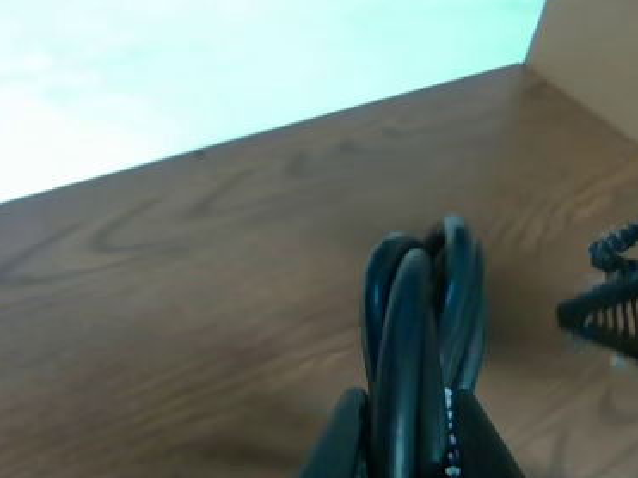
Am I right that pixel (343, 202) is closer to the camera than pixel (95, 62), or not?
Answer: No.
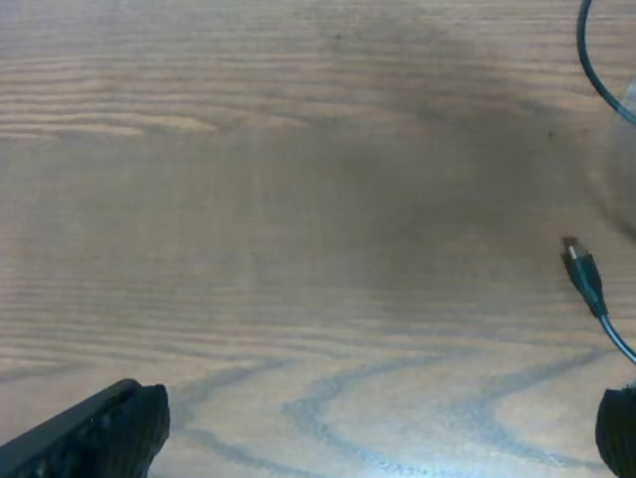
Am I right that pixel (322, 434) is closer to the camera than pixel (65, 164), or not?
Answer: Yes.
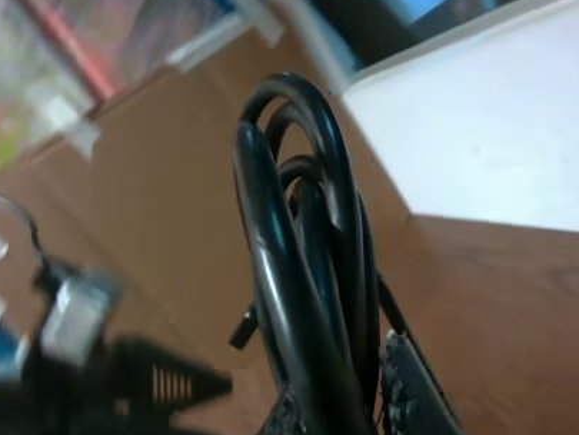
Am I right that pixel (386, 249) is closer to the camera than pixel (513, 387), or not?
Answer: No.
